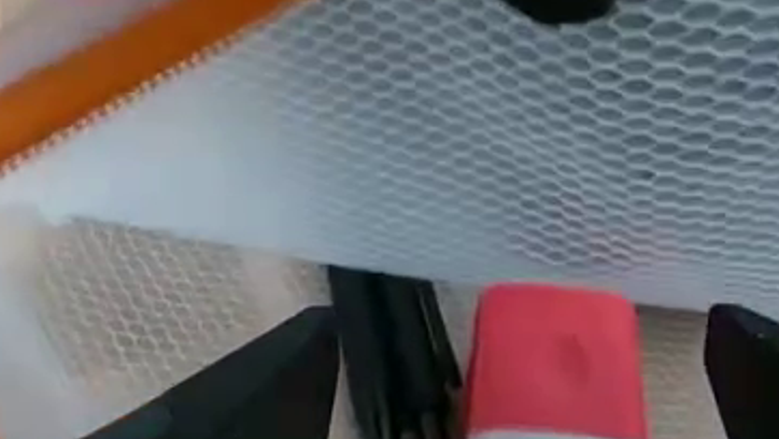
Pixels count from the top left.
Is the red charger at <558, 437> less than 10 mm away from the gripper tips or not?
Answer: no
